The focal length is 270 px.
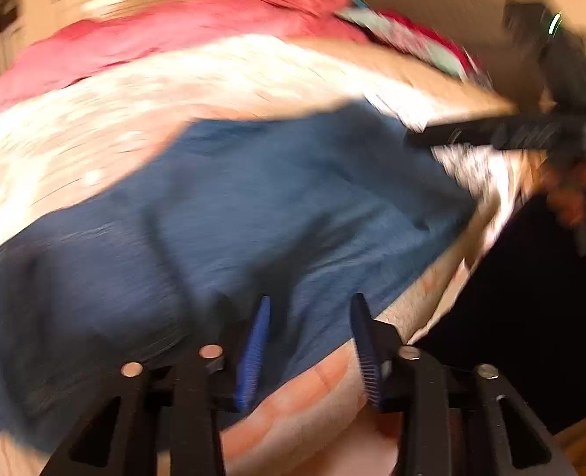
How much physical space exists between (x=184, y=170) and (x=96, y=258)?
100 millimetres

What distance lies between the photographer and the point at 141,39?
0.53 metres

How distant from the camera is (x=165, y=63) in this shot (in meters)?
0.47

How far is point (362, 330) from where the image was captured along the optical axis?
0.10m

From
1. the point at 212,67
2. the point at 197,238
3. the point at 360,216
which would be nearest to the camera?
the point at 197,238

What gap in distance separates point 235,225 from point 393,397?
14.3 centimetres

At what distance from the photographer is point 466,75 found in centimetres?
76.5

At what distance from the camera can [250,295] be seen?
0.15 m

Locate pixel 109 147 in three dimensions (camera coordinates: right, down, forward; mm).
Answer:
(-215, -104, 245)

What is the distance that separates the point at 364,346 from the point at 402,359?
0.02m

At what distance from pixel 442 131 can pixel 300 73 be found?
1.236 feet

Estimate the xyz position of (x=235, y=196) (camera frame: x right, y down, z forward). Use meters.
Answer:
(-0.042, -0.030, 0.192)

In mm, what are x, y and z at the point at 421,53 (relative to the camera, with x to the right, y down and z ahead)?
(487, -723, 775)

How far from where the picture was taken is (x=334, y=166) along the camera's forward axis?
0.757 ft

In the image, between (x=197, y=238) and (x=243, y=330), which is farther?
(x=197, y=238)

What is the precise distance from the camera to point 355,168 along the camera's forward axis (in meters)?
0.23

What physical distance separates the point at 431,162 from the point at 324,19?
1038mm

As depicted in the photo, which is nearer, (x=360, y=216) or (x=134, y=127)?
(x=360, y=216)

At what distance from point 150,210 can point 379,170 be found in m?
0.20

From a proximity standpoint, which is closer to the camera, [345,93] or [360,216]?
[360,216]

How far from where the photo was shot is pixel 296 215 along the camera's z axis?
0.19 meters

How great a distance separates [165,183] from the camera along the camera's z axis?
191 millimetres

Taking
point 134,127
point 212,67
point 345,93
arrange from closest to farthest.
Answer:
point 134,127, point 345,93, point 212,67
